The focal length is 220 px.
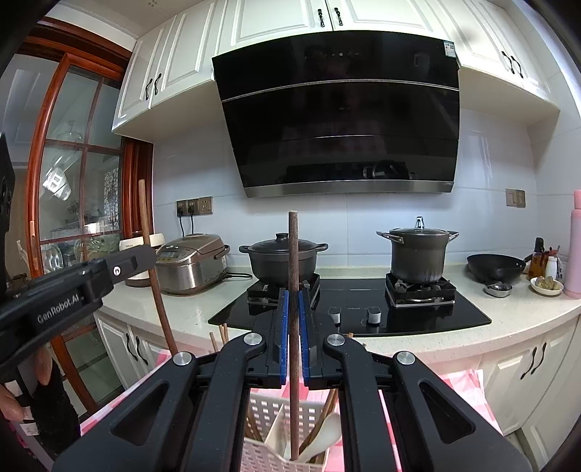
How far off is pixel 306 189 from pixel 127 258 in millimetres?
826

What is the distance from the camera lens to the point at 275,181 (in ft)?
2.945

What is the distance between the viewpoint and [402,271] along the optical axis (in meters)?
0.631

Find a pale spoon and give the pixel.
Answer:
(323,436)

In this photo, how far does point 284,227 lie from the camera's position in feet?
3.422

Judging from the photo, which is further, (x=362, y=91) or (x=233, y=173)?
(x=233, y=173)

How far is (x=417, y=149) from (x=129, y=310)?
1211 millimetres

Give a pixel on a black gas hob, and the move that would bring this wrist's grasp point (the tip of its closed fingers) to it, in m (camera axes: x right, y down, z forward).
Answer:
(418, 316), offset (0.347, 0.173, 0.393)

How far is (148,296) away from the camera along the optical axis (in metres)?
0.775

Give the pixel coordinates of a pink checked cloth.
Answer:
[468,385]

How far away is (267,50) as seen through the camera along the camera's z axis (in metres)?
0.567

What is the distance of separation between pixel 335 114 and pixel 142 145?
123.7cm

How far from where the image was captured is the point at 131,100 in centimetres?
76.8

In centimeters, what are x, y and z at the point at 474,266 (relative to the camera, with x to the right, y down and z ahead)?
(76.6, 11.1, 70.6)

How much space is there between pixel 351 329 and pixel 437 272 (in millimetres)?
327

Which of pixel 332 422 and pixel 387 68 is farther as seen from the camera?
pixel 387 68

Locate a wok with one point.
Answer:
(496, 267)

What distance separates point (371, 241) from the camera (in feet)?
3.139

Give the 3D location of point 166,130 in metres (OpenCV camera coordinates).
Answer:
(-0.715, -0.630, 1.026)

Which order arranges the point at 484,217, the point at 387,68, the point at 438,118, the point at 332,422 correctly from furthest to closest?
the point at 484,217, the point at 438,118, the point at 387,68, the point at 332,422

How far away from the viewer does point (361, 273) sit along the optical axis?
0.938 meters
